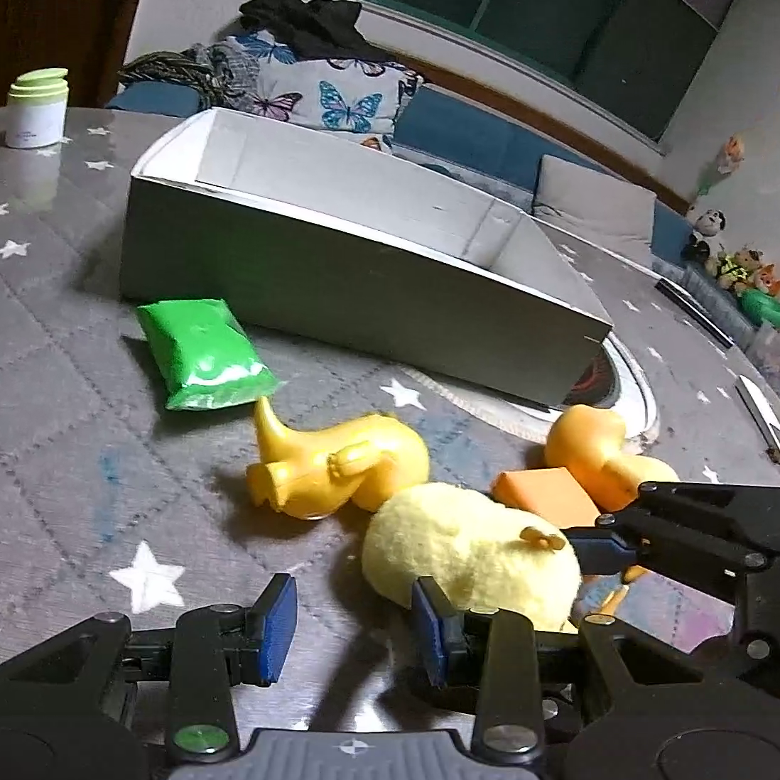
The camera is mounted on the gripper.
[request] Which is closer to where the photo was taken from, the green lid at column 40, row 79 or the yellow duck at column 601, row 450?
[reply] The yellow duck is nearer.
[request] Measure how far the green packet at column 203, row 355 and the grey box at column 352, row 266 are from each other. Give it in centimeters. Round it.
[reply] Looks like 9 cm.
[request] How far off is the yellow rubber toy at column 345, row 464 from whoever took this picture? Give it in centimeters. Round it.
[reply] Estimated at 18 cm.
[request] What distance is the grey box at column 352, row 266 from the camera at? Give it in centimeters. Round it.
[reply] 25 cm, roughly.
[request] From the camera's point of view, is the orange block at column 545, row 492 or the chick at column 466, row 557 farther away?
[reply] I'd go with the orange block.
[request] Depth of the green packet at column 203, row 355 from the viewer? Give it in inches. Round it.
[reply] Maybe 8 in.
